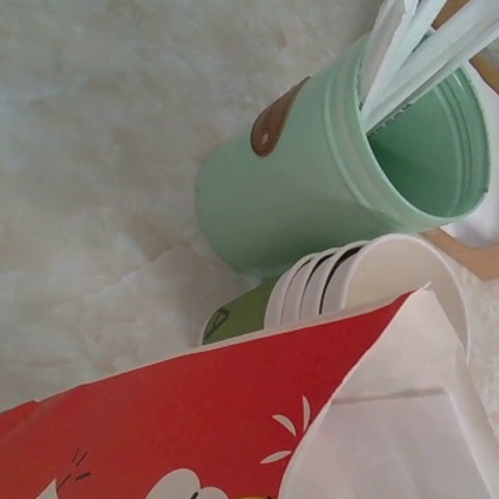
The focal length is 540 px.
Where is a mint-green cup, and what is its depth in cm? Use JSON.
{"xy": [336, 186], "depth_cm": 26.9}
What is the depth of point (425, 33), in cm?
28.0
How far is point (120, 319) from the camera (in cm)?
33.2
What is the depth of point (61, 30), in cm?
32.8
